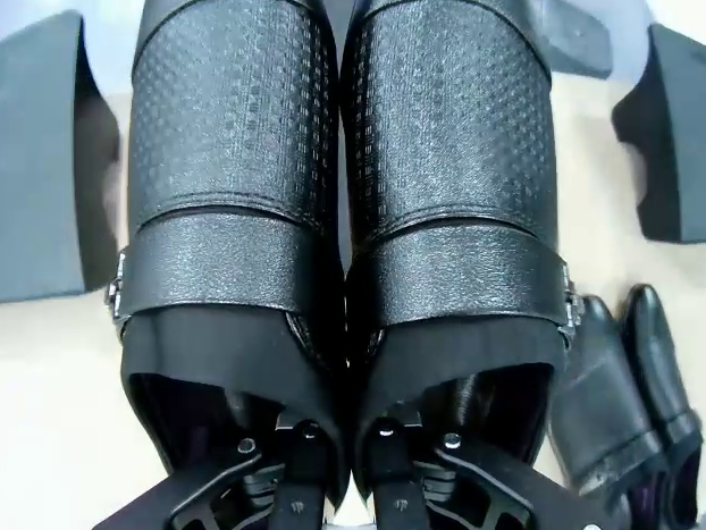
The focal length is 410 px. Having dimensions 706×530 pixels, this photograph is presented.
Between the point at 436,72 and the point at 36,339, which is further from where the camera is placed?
the point at 36,339

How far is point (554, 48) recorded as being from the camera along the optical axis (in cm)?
101.1

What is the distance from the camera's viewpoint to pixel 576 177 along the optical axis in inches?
15.47

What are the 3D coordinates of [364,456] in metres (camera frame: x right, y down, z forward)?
(0.003, 0.049, 0.098)

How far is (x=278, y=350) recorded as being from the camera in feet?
0.302

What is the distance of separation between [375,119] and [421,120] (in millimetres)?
14

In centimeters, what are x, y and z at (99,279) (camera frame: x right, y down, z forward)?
(-21.0, 1.2, 29.7)

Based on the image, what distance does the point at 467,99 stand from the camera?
10.3 centimetres

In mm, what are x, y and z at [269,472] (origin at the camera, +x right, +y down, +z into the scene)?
(-22, 54, 96)

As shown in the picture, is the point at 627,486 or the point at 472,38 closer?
the point at 472,38

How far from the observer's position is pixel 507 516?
0.263 ft

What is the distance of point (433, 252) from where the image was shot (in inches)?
3.86

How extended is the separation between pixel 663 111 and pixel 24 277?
0.622 m

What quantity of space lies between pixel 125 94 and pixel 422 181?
0.398 meters

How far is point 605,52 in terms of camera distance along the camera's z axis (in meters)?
1.040

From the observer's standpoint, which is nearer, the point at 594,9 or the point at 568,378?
the point at 568,378

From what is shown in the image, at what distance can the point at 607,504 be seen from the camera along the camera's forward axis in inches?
10.39

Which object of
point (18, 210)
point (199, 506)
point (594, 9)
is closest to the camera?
point (199, 506)

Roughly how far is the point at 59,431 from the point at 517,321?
40.8cm

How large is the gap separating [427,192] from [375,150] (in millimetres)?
20

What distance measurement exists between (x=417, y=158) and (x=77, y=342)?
35.9 cm

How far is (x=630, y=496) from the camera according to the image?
26.3 cm

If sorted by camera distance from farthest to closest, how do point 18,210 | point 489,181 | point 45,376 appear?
1. point 45,376
2. point 18,210
3. point 489,181
